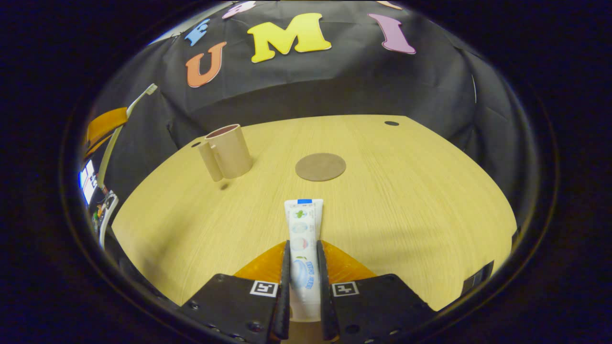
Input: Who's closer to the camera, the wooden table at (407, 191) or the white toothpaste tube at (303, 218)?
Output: white toothpaste tube
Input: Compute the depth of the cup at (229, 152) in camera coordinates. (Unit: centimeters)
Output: 24.7
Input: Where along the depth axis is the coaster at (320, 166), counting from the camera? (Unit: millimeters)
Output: 268
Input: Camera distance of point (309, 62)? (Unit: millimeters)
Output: 439
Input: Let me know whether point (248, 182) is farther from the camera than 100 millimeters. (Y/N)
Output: Y
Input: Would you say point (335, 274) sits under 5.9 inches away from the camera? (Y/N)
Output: Y
